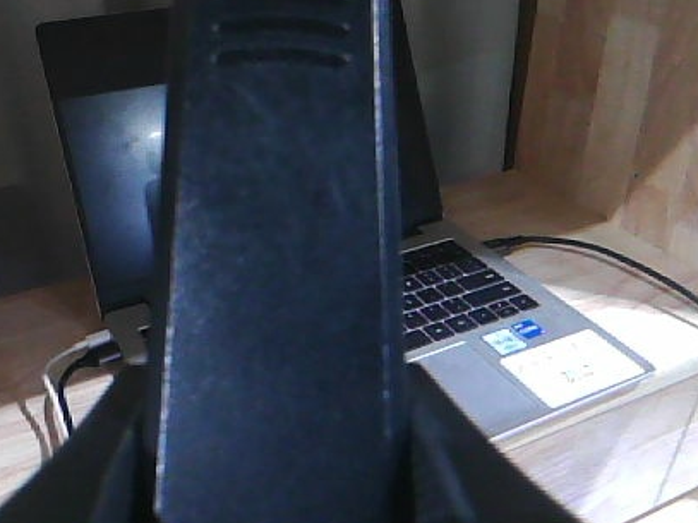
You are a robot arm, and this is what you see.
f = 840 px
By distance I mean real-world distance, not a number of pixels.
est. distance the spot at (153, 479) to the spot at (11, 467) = 17.6 inches.
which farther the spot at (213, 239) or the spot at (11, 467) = The spot at (11, 467).
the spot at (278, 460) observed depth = 3.5 inches.
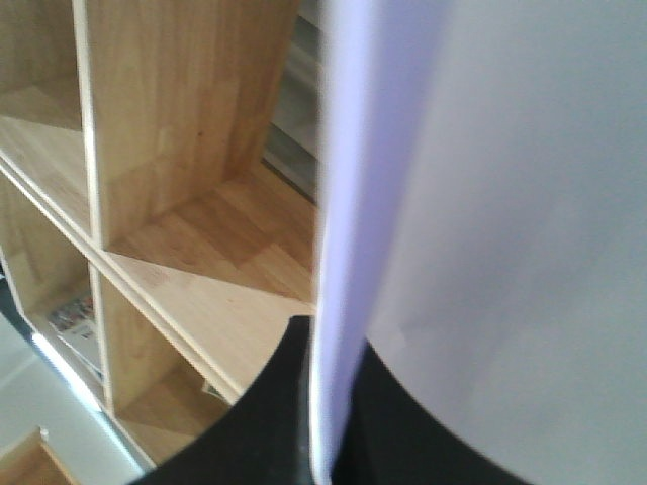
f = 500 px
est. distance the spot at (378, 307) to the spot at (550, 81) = 8.5 inches.
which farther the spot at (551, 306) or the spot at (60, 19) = The spot at (60, 19).
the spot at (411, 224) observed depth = 14.2 inches.
